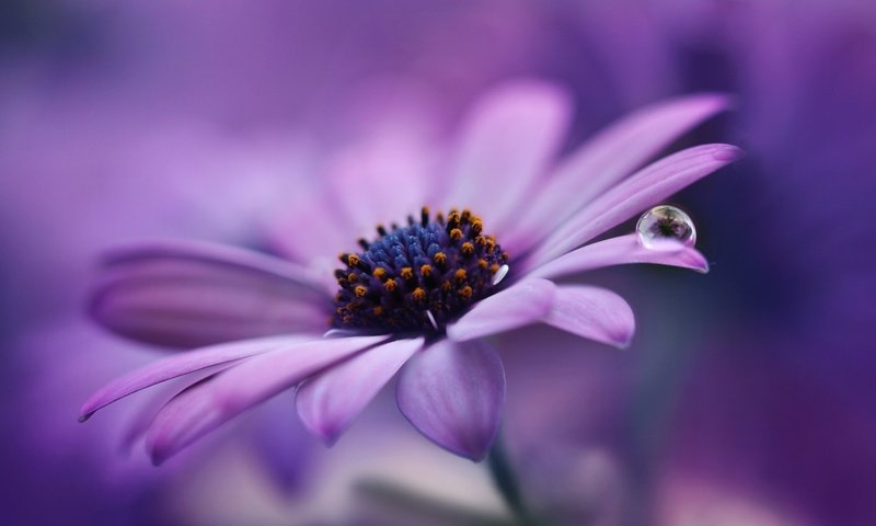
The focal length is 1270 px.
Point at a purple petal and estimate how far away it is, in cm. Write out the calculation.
Position in the image: (205, 295)
Endpoints: (95, 290), (330, 299)
Size in pixels = √((330 − 95)² + (299 − 290)²) = 235 px
Physical size ≈ 2.0 cm
Distance from the camera = focal length × physical size ÷ size in pixels = 1270 × 2.0 ÷ 235 = 10.8 cm
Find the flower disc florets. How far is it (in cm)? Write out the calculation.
Position in the image: (417, 275)
Endpoints: (332, 317), (496, 244)
Size in pixels = √((496 − 332)² + (317 − 244)²) = 180 px
Physical size ≈ 1.6 cm
Distance from the camera = focal length × physical size ÷ size in pixels = 1270 × 1.6 ÷ 180 = 11.3 cm
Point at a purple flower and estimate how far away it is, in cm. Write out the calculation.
Position in the image: (411, 278)
Endpoints: (82, 410), (734, 152)
Size in pixels = √((734 − 82)² + (410 − 152)²) = 701 px
Physical size ≈ 6.0 cm
Distance from the camera = focal length × physical size ÷ size in pixels = 1270 × 6.0 ÷ 701 = 10.9 cm
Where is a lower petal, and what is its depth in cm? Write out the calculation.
Position in the image: (241, 391)
Endpoints: (147, 439), (383, 336)
Size in pixels = √((383 − 147)² + (439 − 336)²) = 257 px
Physical size ≈ 1.7 cm
Distance from the camera = focal length × physical size ÷ size in pixels = 1270 × 1.7 ÷ 257 = 8.4 cm
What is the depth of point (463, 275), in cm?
10.7
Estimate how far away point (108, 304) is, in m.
0.107
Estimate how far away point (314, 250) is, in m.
0.127
